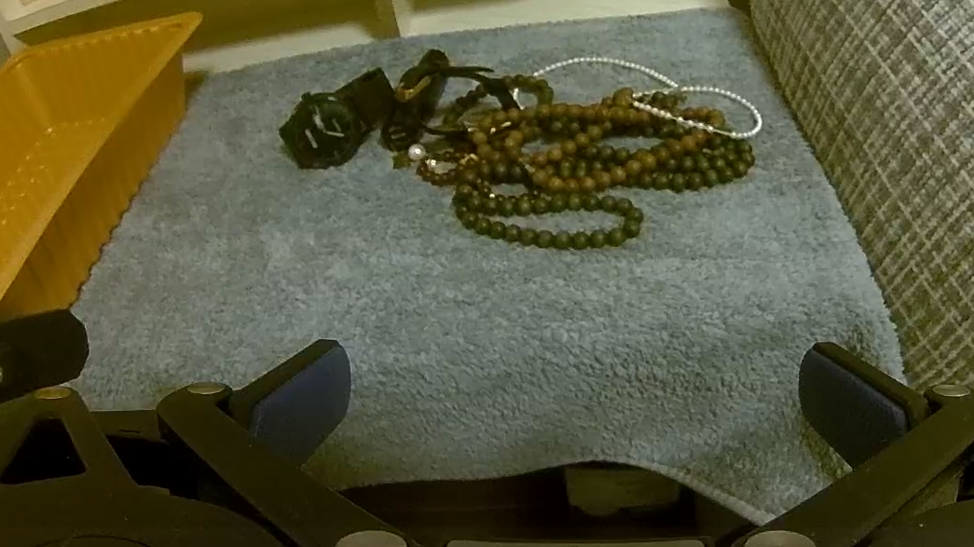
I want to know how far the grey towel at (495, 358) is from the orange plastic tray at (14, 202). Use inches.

15.3 in

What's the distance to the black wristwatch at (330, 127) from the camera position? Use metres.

0.370 m

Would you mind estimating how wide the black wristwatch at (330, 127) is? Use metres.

0.038 m

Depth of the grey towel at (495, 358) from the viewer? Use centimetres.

27.5 cm

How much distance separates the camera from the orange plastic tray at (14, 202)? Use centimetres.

38.3 cm

